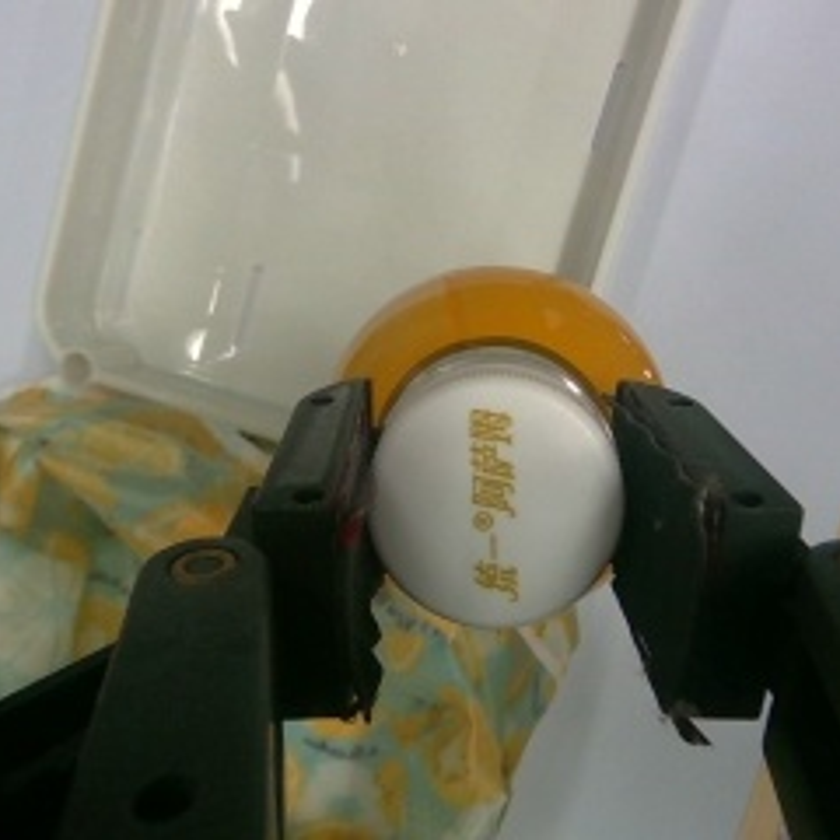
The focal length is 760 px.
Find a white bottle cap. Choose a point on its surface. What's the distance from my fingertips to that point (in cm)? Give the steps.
Where the fingertips would meet: pixel (488, 471), depth ≈ 11.4 cm
White bottle cap: pixel (498, 488), depth ≈ 9.3 cm
Forward = object depth − fingertip depth = 9.3 − 11.4 = -2.1 cm
Right of the fingertips ≈ 0.0 cm
Down from the fingertips ≈ 0.1 cm
Total distance = √(forward² + right² + down²) = √((-2.1)² + 0.0² + 0.1²) = 2.1 cm
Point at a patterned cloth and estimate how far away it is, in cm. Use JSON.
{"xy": [85, 477], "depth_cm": 21.8}
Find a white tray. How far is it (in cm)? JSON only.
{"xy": [337, 148], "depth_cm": 30.7}
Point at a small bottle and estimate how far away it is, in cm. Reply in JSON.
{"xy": [498, 355], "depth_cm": 10.2}
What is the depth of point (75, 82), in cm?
31.7
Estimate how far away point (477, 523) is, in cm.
9.4
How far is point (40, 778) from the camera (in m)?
0.06
